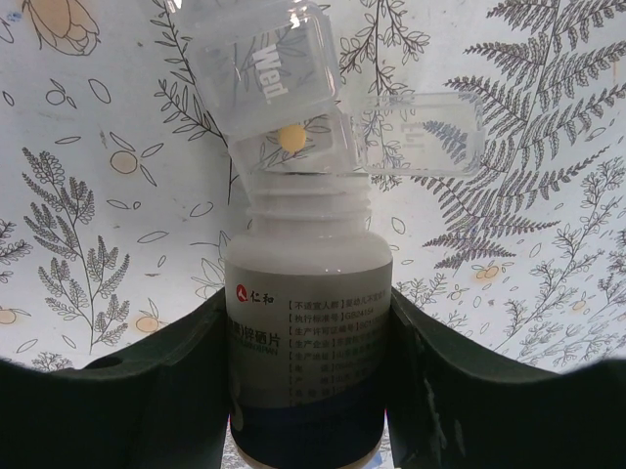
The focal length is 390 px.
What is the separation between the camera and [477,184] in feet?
0.583

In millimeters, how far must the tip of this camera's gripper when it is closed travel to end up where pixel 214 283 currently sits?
57

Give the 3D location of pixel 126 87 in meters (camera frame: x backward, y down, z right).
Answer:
(-0.124, -0.049, -0.061)

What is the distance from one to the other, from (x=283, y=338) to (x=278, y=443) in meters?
0.032

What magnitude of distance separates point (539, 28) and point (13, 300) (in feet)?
0.786

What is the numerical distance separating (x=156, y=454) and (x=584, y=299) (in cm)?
28.3

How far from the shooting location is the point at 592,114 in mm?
167

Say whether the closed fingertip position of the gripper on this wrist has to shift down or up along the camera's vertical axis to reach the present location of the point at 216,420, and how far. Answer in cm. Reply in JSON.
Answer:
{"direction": "down", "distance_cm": 3.1}

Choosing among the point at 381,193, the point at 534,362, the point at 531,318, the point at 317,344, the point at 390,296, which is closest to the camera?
the point at 317,344

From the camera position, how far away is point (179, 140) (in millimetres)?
138

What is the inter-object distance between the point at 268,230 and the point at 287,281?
1.6 centimetres

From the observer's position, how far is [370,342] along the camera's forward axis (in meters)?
0.105

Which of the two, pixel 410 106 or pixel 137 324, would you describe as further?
pixel 137 324

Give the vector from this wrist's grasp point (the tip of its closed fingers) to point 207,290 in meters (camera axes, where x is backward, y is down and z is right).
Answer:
(-0.036, 0.006, -0.049)

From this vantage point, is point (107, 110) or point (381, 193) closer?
point (107, 110)

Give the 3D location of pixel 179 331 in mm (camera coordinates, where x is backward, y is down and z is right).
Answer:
(-93, 23, -32)

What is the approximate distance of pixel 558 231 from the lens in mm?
210

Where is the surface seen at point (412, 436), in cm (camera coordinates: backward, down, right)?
(-9.2, 4.7, 2.4)

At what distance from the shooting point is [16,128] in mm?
125

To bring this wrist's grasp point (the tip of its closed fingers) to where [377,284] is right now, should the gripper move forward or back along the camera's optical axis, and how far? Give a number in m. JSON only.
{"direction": "back", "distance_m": 0.046}

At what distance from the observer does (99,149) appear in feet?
0.441

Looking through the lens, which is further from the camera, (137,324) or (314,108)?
(137,324)

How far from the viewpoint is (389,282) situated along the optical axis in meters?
0.111

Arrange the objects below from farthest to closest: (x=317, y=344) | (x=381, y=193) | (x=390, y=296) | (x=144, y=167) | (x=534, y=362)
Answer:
1. (x=534, y=362)
2. (x=381, y=193)
3. (x=144, y=167)
4. (x=390, y=296)
5. (x=317, y=344)

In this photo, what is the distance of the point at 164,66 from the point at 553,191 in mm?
183

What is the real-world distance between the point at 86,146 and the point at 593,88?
200 mm

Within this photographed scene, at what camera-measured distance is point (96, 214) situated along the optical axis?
149 millimetres
